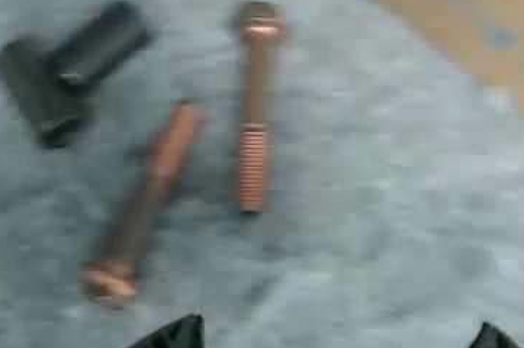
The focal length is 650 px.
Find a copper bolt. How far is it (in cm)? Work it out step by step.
Position in the image: (260, 23)
Endpoints: (260, 211), (262, 2)
Size in the image = √((262 − 260)² + (211 − 2)²) = 209 px
Real size ≈ 7.4 cm
Depth = focal length × real size / size in the image = 650 × 7.4 / 209 = 23.0 cm
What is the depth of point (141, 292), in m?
0.210
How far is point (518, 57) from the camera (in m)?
0.219
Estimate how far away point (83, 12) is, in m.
0.236
